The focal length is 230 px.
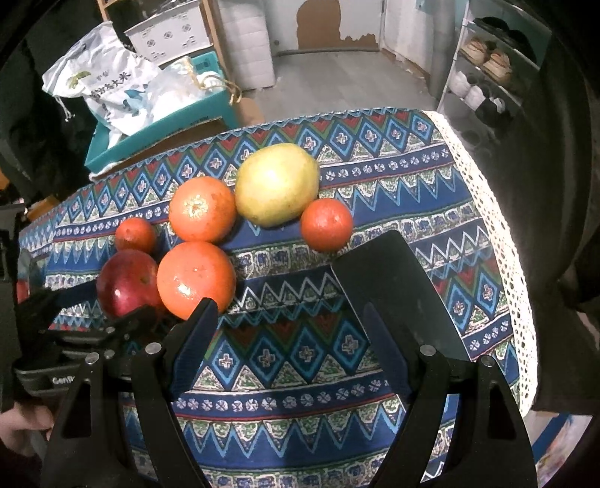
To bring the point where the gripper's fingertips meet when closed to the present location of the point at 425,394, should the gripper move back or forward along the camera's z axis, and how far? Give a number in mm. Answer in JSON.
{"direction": "back", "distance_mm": 85}

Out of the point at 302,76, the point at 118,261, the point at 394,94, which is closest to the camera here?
the point at 118,261

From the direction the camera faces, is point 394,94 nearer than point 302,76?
Yes

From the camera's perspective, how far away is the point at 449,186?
20.5 cm

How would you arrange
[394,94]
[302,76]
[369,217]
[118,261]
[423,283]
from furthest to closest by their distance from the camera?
[302,76] > [394,94] > [369,217] > [423,283] > [118,261]

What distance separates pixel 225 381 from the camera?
17.0 centimetres

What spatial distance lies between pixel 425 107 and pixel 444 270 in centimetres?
106.6

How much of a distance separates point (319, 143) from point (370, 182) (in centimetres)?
7.1

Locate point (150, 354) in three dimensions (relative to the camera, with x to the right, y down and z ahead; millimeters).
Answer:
(-50, 40, 65)

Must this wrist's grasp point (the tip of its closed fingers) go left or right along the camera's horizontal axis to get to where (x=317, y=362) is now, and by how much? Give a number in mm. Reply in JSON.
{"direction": "right", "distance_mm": 21}

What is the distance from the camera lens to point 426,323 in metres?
0.162

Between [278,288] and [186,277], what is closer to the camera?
[186,277]

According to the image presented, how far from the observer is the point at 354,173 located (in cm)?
23.6

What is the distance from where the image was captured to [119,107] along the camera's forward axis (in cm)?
34.3

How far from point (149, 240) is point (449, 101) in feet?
3.553

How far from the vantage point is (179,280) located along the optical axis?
0.159 metres

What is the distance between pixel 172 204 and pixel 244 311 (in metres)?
0.116

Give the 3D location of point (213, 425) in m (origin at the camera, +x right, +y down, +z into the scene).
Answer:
(-0.067, 0.159, 0.146)

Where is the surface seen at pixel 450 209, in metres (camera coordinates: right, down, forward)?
(0.166, -0.035, 0.197)

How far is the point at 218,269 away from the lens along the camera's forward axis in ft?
0.552

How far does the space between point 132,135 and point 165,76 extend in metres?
0.136

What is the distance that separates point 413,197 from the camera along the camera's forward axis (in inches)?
8.45

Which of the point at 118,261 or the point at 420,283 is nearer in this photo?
the point at 118,261

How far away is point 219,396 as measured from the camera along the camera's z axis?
163 millimetres

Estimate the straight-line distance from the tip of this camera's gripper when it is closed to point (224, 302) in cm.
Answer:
6.6

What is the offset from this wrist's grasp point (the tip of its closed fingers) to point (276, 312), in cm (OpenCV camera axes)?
(-1.3, 2.4, 6.6)

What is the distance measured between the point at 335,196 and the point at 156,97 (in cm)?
43.5
